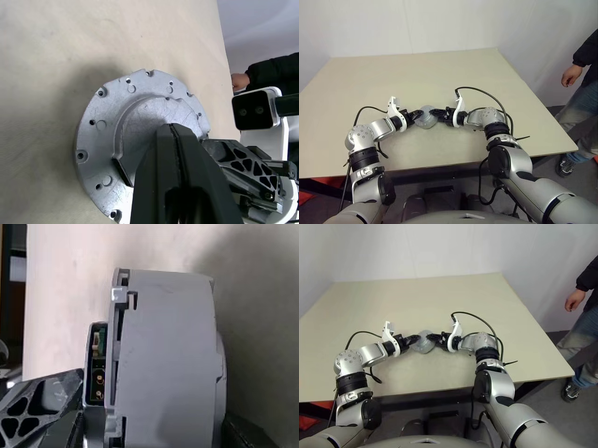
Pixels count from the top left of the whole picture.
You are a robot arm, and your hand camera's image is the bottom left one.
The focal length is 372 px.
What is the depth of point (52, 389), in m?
0.140
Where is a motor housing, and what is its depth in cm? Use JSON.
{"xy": [166, 396], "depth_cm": 8.2}
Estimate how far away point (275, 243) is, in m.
0.109
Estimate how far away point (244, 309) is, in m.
0.119
